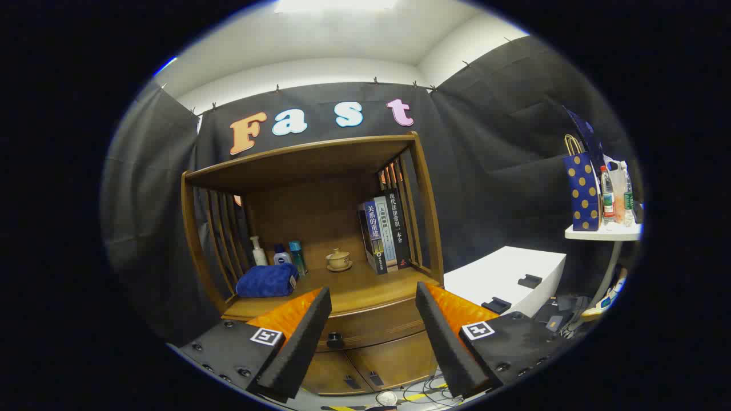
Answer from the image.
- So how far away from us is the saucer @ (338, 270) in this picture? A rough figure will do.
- 25in
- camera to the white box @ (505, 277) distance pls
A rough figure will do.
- 20in
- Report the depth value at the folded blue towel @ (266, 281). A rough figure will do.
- 18in
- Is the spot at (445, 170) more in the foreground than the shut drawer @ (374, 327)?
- nope
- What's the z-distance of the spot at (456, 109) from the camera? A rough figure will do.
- 53in
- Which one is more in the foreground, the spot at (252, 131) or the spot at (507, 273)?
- the spot at (507, 273)
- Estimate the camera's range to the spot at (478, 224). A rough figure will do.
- 51in
